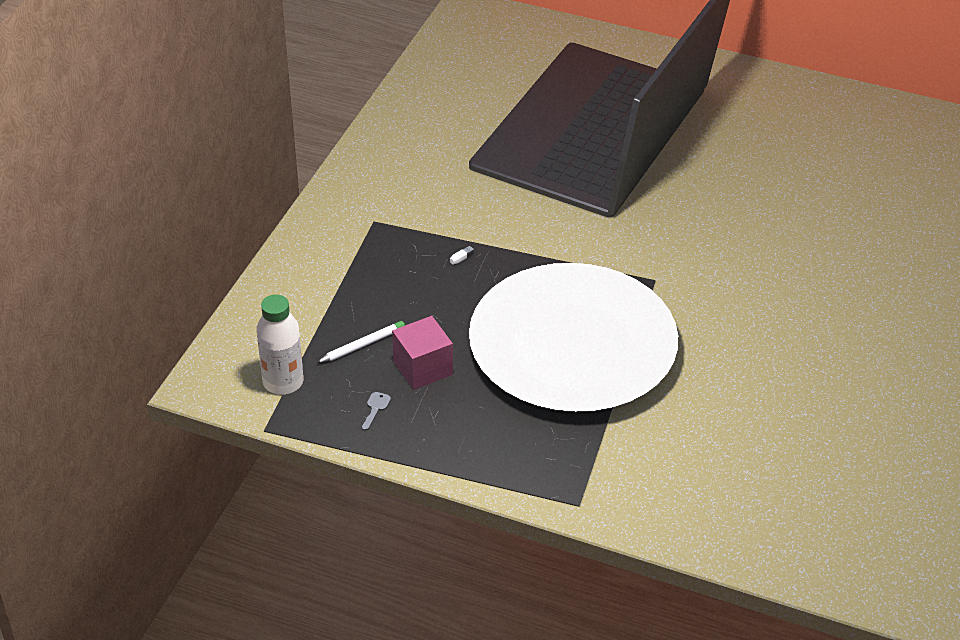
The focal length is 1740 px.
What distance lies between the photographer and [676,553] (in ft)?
5.904

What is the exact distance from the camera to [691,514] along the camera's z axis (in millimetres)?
1836

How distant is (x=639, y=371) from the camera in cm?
196.8

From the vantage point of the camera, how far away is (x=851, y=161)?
225.5 cm

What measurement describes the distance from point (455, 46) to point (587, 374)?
0.656 metres

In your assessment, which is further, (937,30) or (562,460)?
(937,30)

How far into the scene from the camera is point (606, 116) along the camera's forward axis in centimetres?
229.9

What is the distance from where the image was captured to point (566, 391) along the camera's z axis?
195.0 cm

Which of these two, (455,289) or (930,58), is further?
(930,58)

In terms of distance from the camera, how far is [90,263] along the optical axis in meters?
2.347

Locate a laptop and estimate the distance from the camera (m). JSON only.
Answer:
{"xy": [592, 115], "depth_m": 2.301}

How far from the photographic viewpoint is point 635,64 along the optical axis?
2382mm

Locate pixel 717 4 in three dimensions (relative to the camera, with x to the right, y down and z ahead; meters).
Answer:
(0.299, -0.398, 2.189)

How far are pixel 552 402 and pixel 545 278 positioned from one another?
0.201 meters

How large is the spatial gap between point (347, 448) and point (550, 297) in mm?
325

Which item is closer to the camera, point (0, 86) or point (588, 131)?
point (0, 86)

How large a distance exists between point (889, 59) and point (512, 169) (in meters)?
0.547

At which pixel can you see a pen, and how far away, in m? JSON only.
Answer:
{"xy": [361, 343], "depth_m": 1.998}

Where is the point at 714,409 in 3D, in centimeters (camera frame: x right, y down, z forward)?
(26.2, 10.0, 194.3)
